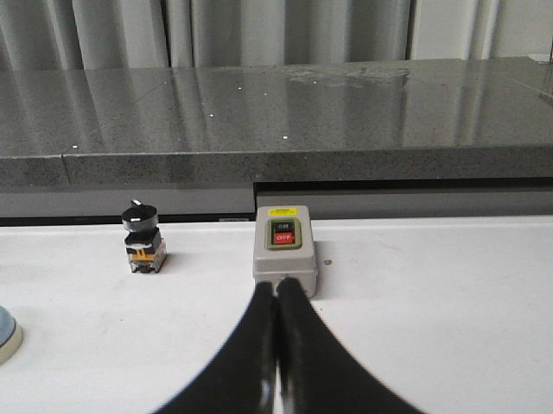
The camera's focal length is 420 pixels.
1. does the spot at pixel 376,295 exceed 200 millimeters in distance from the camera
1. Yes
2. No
1
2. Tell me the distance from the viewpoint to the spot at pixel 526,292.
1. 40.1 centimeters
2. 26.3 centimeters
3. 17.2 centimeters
1
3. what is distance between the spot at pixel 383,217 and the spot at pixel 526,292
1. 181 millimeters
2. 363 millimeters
1
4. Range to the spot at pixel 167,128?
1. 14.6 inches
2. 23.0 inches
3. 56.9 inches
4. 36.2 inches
2
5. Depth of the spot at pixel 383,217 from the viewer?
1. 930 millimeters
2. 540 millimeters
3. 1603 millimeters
2
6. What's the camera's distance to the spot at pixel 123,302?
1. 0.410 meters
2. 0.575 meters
1
